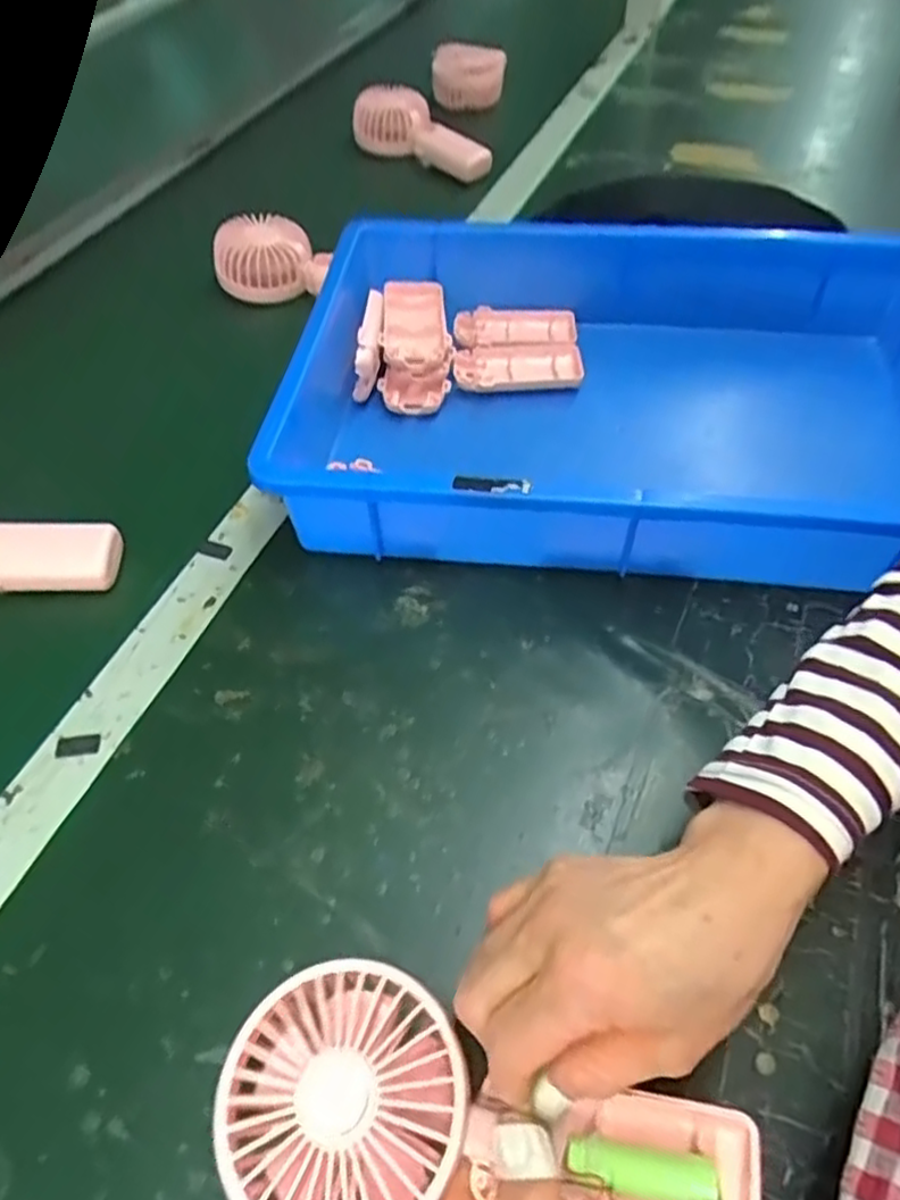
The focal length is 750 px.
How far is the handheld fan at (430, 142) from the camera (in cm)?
85.0
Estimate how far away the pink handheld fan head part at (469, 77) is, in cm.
95.2
